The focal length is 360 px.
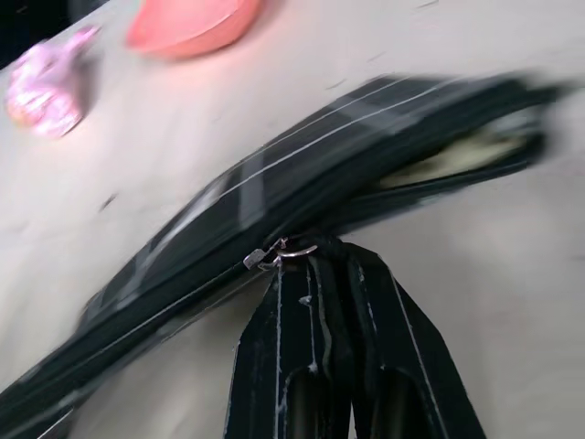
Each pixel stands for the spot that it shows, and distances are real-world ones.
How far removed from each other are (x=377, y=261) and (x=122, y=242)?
203mm

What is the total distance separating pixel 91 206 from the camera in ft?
0.90

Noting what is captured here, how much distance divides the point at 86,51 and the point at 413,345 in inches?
20.33

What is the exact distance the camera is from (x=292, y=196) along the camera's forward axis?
91 millimetres

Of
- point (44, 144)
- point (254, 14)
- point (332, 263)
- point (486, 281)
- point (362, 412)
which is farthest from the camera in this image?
point (44, 144)

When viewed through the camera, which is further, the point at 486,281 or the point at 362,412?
the point at 486,281

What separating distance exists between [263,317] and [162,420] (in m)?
0.12

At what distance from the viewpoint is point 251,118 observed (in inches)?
9.29

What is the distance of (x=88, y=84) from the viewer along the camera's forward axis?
394 millimetres

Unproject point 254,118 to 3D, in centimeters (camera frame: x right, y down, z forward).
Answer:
(-2.3, -6.6, 23.4)

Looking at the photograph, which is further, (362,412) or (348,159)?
(348,159)

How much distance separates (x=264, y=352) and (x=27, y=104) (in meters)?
0.39

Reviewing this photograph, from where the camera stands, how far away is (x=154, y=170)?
0.26m

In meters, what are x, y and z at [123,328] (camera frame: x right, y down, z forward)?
(-0.047, 0.031, 0.101)

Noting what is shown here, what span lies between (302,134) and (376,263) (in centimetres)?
7.5

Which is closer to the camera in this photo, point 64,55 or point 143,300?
point 143,300

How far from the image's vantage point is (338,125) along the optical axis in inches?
4.83

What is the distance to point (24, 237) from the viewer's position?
0.988ft

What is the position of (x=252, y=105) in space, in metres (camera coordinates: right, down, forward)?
(-0.025, -0.077, 0.243)

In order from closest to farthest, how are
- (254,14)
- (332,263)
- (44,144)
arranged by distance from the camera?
(332,263) < (254,14) < (44,144)

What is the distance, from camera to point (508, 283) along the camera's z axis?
0.12 m

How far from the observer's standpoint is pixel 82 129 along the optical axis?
0.35 metres

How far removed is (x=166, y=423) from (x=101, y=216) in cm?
16.5
